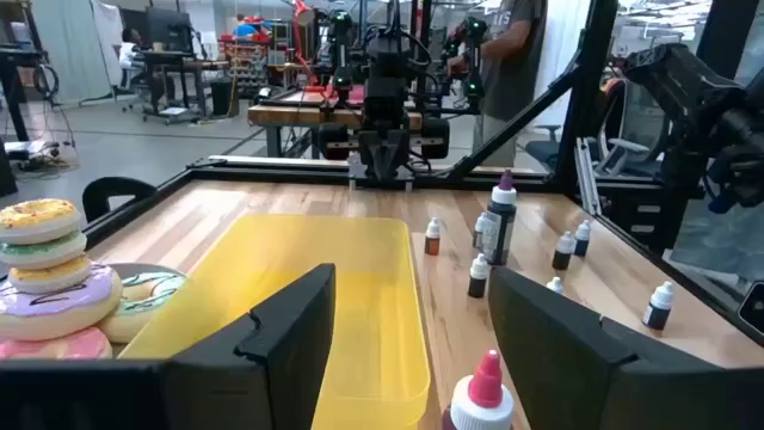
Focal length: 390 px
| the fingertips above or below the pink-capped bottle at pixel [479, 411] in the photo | Above. |
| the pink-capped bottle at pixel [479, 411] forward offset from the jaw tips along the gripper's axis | 0.04 meters. |
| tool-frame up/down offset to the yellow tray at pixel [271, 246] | Down by 0.13 meters. |
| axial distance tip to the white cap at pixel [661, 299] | 0.22 meters. |
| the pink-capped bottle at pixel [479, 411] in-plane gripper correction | Right by 0.03 meters, down by 0.09 meters. |
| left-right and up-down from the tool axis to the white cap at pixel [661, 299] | Right by 0.25 meters, down by 0.14 meters. |
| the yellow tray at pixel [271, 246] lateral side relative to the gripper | Left. |
